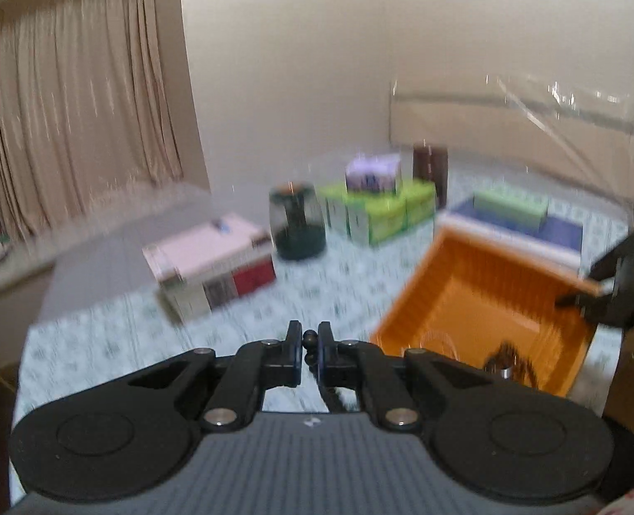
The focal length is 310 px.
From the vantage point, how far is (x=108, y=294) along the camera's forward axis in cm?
64.4

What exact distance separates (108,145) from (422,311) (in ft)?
6.553

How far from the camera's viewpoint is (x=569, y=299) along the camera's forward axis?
0.953ft

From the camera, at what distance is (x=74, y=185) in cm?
147.0

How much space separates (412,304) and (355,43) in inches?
66.70

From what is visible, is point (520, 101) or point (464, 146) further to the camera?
point (464, 146)

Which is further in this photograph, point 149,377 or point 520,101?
point 520,101

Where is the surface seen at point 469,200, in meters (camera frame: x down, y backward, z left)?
(-0.154, -0.756, -0.413)

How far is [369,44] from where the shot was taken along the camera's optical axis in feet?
5.040

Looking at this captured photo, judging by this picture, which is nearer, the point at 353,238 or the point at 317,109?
the point at 353,238

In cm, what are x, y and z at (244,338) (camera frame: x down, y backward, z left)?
(13.3, -49.0, 12.0)

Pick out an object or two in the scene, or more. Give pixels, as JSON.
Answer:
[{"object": "dark bead necklace", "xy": [309, 336]}]

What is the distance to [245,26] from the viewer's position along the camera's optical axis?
113.3 centimetres

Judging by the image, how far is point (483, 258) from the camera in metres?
0.400

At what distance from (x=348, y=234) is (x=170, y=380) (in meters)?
0.702

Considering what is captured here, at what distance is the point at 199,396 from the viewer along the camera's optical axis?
0.248ft

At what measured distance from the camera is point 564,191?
95.5 cm

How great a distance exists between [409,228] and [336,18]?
141.1cm
